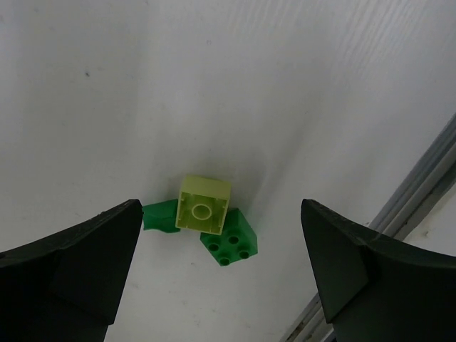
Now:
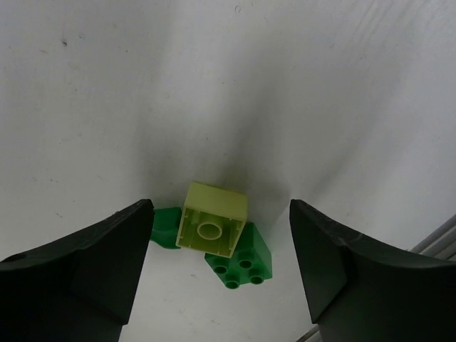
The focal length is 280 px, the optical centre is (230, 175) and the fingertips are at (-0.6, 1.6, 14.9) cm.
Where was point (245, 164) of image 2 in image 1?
[226, 156]
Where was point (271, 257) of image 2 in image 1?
[255, 235]
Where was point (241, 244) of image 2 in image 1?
[229, 223]
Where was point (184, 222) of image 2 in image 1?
[181, 205]
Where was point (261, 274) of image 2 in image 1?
[247, 249]
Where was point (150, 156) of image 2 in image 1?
[151, 156]
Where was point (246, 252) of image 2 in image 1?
[233, 230]
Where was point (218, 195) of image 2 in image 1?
[206, 182]
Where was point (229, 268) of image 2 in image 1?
[222, 247]
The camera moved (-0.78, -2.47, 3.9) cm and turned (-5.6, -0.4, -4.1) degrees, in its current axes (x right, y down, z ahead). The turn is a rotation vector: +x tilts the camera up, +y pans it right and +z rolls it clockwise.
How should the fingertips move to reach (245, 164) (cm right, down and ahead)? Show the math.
Match in image 1: (226, 156)
Lens distortion: small
Without the rotation = (226, 156) rotated by (5.6, 0.4, 4.1) degrees = (230, 128)
Parallax in y = 128 - 164 = -36 px
Pixels from centre = 128 - 175 = -47 px
Depth = (focal length * move down - pixels from centre * move ahead) / parallax = (280 * (-2.47) - (-47) * 3.9) / (-36) = (-691.6 - (-183.3)) / (-36) = -508.3 / (-36) = 14.1 cm
Right of the camera = (x - centre x) * depth / focal length = (245 - 230) * 14.1 / 280 = 0.8 cm
Down from the camera = (y - centre y) * depth / focal length = (164 - 175) * 14.1 / 280 = -0.6 cm
Offset = (right, down, depth) - fingertips = (0.8, -0.6, 14.1) - (-0.6, 1.6, 14.9) = (1.4, -2.2, -0.8) cm
Is that point where the fingertips would close? no
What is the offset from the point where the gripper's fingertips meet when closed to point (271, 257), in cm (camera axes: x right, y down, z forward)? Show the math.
Match in image 1: (255, 235)
Lens distortion: small
Without the rotation = (255, 235) rotated by (5.6, 0.4, 4.1) degrees = (253, 209)
Parallax in y = 209 - 257 = -48 px
Pixels from centre = 209 - 175 = 34 px
Depth = (focal length * move down - pixels from centre * move ahead) / parallax = (280 * (-2.47) - 34 * 3.9) / (-48) = (-691.6 - 132.6) / (-48) = -824.2 / (-48) = 17.2 cm
Right of the camera = (x - centre x) * depth / focal length = (271 - 230) * 17.2 / 280 = 2.5 cm
Down from the camera = (y - centre y) * depth / focal length = (257 - 175) * 17.2 / 280 = 5.0 cm
Offset = (right, down, depth) - fingertips = (2.5, 5.0, 17.2) - (-0.6, 1.6, 14.9) = (3.1, 3.4, 2.3) cm
Is that point where the fingertips would close? no
